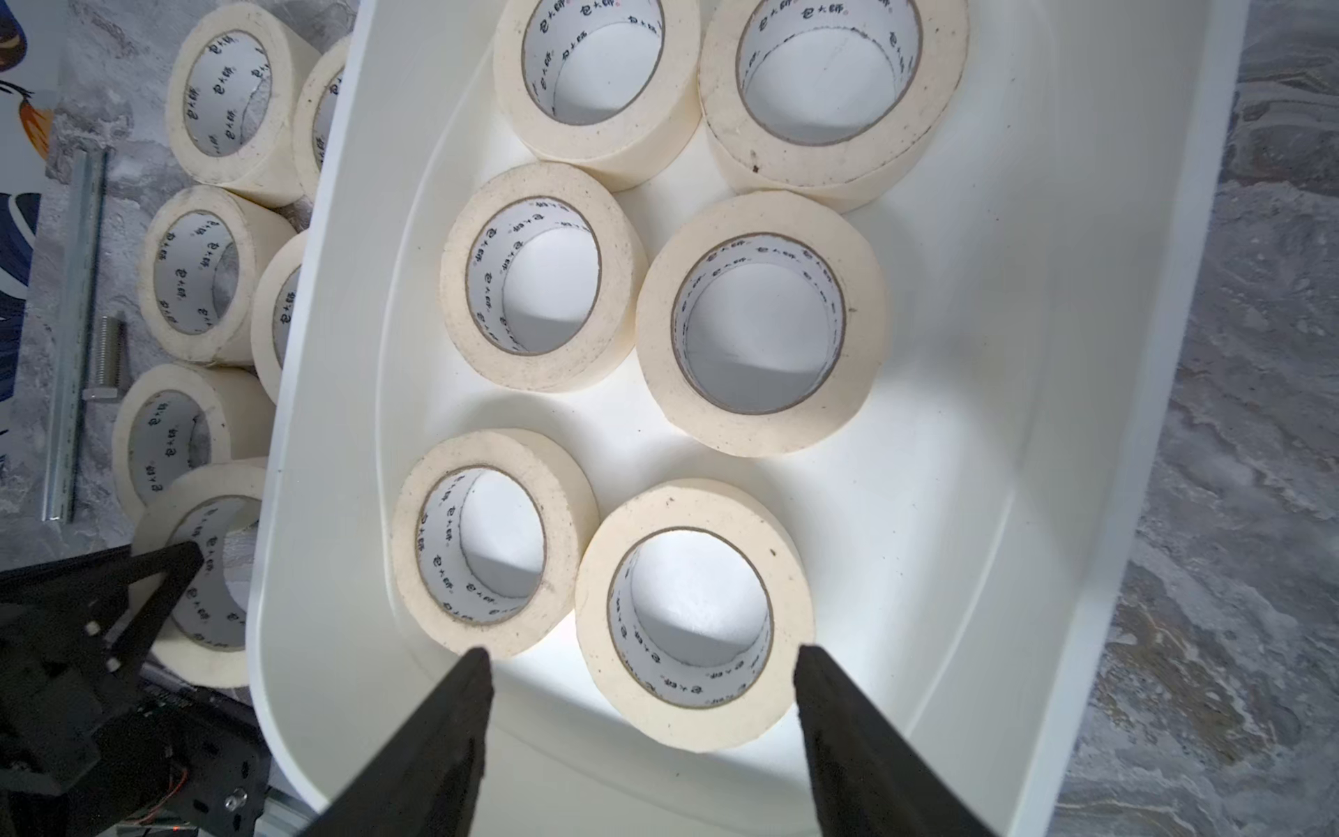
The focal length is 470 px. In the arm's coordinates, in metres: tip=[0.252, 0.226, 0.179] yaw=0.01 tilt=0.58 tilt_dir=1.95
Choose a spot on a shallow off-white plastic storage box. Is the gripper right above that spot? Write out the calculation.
Shallow off-white plastic storage box: pixel (959, 513)
Where the gripper would land: (715, 546)
Offset right in the picture ≈ 0.112 m
Offset up in the picture ≈ 0.017 m
Picture right, in the arm's axes = (cos(yaw), sin(yaw)) = (cos(0.01), sin(0.01)) = (1.000, 0.010)
Picture up, in the arm's axes = (-sin(yaw), cos(yaw)) = (-0.010, 1.000)
Move = offset right · picture right + offset up · picture up = 0.112 · (1.000, 0.010) + 0.017 · (-0.010, 1.000) = (0.112, 0.018) m
Target = tip + move = (0.252, 0.226) + (0.112, 0.018) = (0.364, 0.244) m
Distance to move = √(0.112² + 0.018²) = 0.113 m
Lined up (within 0.02 m)? 0.113 ≥ 0.02, so no
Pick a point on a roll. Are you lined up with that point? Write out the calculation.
Roll: pixel (625, 146)
Where the gripper would land: (715, 546)
Offset right in the picture ≈ -0.046 m
Offset up in the picture ≈ 0.189 m
Picture right, in the arm's axes = (cos(yaw), sin(yaw)) = (cos(0.01), sin(0.01)) = (1.000, 0.010)
Picture up, in the arm's axes = (-sin(yaw), cos(yaw)) = (-0.010, 1.000)
Move = offset right · picture right + offset up · picture up = -0.046 · (1.000, 0.010) + 0.189 · (-0.010, 1.000) = (-0.048, 0.189) m
Target = tip + move = (0.252, 0.226) + (-0.048, 0.189) = (0.204, 0.415) m
Distance to move = √((-0.048)² + 0.189²) = 0.195 m
Lined up (within 0.02 m)? 0.195 ≥ 0.02, so no
